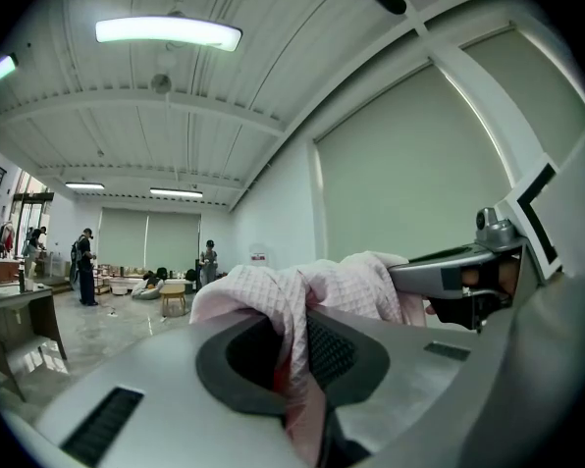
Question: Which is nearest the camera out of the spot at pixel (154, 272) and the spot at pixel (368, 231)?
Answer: the spot at pixel (368, 231)

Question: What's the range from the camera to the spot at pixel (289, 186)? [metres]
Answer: 1.96m

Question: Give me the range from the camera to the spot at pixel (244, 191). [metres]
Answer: 3.81m

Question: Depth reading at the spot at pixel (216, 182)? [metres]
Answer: 3.09m

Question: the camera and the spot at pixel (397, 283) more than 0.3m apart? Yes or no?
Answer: no

